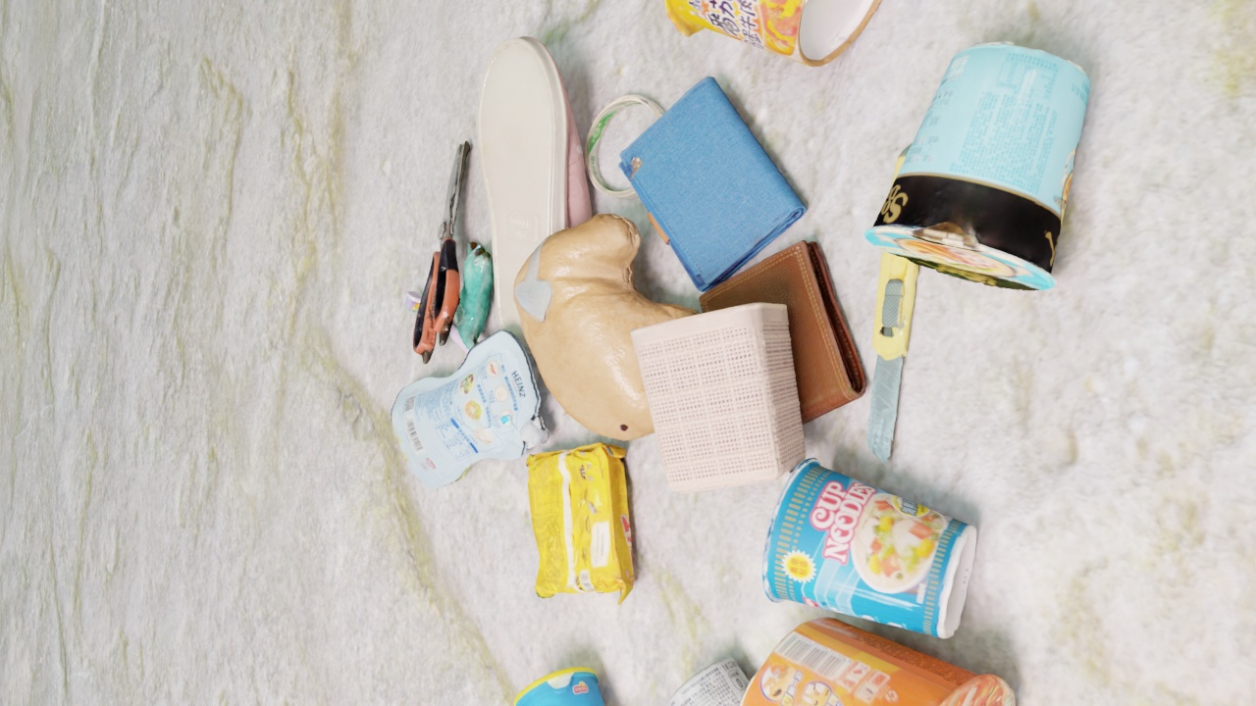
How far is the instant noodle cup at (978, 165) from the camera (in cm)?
52.7
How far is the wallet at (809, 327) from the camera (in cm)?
64.7
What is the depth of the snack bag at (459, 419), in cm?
83.5
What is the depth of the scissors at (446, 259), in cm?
85.5
